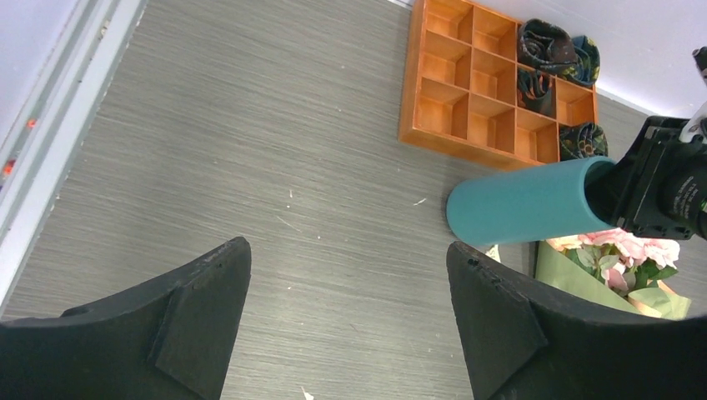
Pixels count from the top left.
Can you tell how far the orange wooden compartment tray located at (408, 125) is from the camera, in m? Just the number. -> 0.510
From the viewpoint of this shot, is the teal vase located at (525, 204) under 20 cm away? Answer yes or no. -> no
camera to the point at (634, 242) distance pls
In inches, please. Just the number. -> 19.3
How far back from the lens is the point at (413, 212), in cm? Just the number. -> 51.6
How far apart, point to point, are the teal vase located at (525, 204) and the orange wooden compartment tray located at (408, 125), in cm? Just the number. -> 19.3
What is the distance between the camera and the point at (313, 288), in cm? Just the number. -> 44.8
